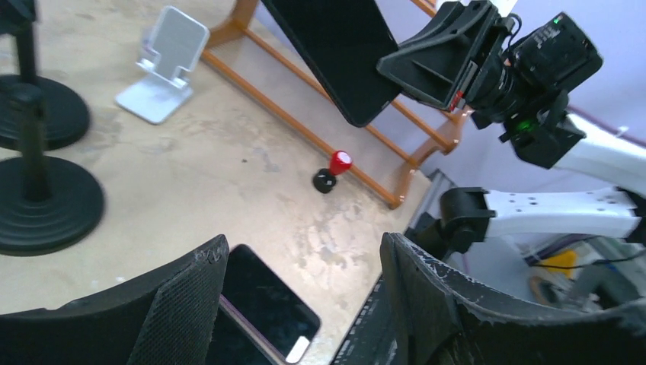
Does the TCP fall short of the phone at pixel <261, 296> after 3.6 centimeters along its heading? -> Yep
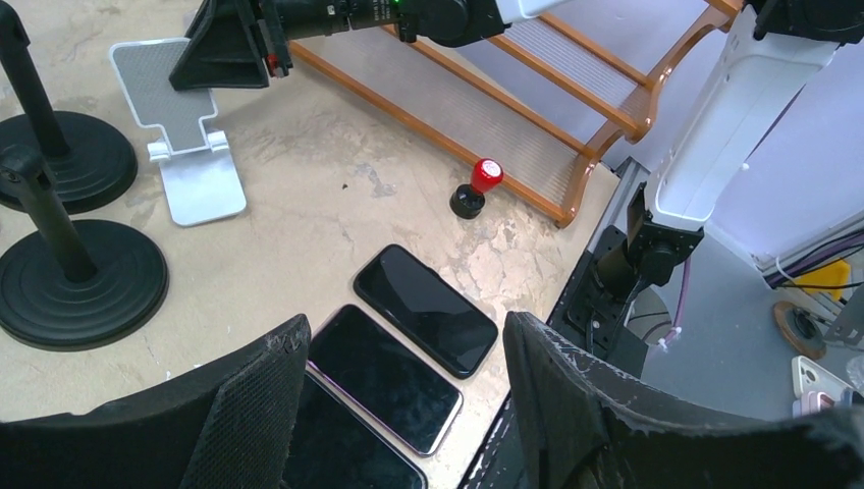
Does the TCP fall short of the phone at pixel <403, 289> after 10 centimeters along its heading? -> Yep
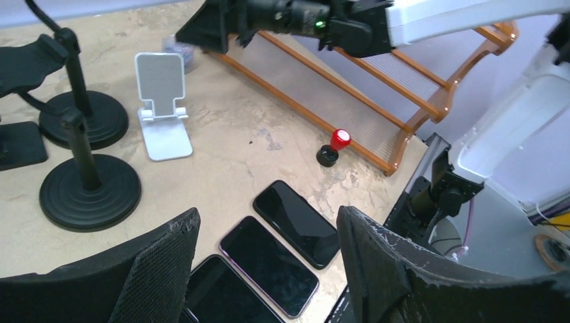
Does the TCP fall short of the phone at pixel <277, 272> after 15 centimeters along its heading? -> Nope
